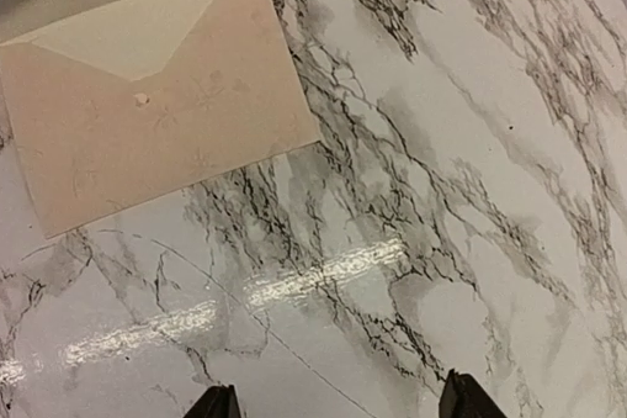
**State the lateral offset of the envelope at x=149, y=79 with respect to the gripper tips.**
left by 4.0 in

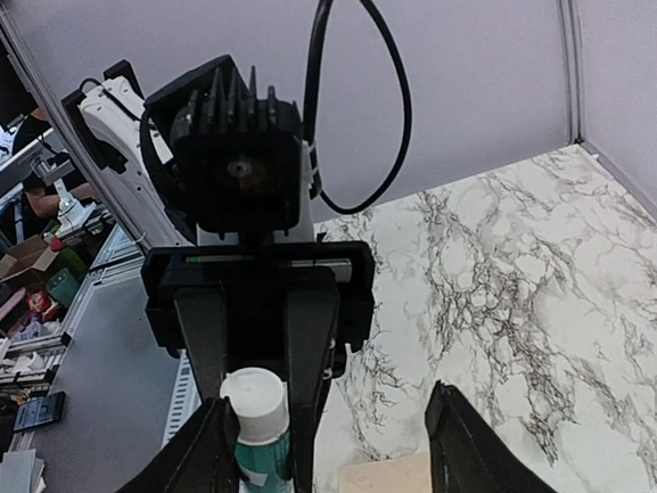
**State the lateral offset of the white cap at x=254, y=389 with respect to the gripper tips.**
left by 0.7 in

